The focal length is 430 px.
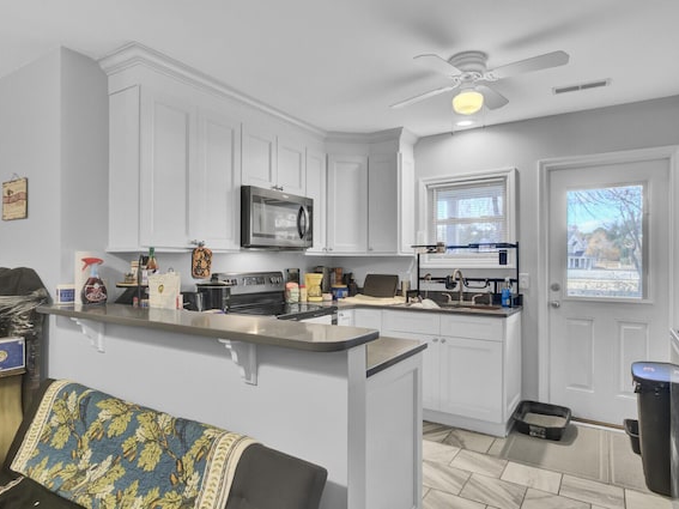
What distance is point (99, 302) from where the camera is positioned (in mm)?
2317

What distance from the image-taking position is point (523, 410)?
3569 millimetres

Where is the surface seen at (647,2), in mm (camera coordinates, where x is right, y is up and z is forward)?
(1444, 1180, 2028)

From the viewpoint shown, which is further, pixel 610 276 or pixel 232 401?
pixel 610 276

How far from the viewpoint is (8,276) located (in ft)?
8.29

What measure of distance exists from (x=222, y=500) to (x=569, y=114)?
12.3 ft

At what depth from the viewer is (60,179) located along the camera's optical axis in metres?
2.38

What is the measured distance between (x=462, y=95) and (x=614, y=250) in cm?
203

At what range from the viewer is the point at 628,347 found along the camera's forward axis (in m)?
3.41

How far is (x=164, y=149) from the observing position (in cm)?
262

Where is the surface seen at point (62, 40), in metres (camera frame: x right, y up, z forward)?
(-1.51, 1.17, 2.33)

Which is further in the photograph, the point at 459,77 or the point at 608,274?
the point at 608,274

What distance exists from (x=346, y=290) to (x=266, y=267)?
0.92 m

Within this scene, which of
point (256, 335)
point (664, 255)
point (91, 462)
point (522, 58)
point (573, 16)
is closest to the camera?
point (256, 335)

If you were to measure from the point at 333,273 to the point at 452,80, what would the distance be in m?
2.33

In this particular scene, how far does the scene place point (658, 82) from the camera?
9.67 ft

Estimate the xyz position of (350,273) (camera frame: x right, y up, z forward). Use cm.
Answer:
(11, -20, 458)

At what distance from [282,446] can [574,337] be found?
9.88 feet

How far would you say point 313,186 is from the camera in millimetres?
3965

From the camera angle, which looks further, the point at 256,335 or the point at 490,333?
the point at 490,333

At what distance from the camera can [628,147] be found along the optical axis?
3379 millimetres

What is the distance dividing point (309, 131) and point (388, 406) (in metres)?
2.85

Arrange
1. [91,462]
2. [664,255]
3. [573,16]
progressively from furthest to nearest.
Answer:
[664,255]
[573,16]
[91,462]
